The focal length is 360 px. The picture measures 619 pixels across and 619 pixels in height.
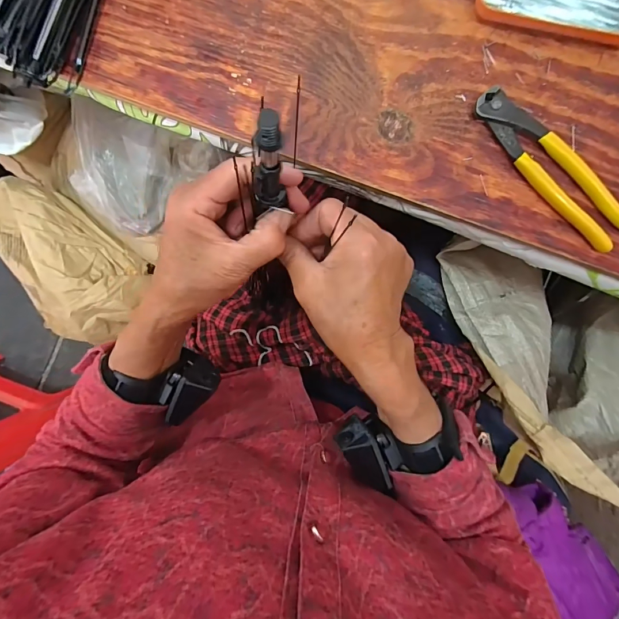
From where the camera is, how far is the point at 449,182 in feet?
1.01

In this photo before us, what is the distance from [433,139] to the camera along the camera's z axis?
0.995ft

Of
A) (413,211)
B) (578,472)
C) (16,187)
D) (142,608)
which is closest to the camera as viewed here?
(142,608)

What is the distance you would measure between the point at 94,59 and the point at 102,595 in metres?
0.40

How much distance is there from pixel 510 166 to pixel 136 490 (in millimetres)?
383

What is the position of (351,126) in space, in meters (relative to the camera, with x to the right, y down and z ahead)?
(0.038, -0.166, 0.305)

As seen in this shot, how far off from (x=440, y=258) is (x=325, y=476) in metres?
0.34

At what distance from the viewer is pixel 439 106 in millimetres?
301

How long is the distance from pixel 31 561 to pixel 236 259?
0.18 metres

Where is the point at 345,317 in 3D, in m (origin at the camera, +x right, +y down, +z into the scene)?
(0.025, 0.003, 0.246)

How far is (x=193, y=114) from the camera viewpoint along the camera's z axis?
312mm

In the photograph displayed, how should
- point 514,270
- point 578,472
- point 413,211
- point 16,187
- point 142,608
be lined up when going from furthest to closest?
point 16,187, point 514,270, point 578,472, point 413,211, point 142,608

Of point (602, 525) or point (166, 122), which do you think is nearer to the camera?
point (166, 122)

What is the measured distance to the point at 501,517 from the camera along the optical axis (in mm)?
312

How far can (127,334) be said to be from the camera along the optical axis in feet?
0.95

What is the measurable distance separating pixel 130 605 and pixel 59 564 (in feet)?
0.14

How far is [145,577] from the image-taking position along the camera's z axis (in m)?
0.19

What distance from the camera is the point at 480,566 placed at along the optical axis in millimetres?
292

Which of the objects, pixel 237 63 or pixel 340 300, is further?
pixel 237 63

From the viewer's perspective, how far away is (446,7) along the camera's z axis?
0.960ft

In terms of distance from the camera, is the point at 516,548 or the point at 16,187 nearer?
the point at 516,548

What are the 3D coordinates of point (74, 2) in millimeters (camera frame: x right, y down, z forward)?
(-213, -280, 296)

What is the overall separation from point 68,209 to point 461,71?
890 mm
